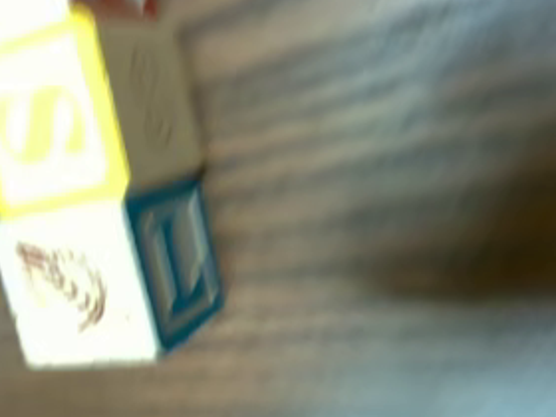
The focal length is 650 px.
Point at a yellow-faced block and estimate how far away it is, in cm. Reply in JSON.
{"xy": [80, 102], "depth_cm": 10.6}
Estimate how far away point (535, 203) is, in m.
0.11
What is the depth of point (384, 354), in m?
0.13
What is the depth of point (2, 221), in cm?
12.0
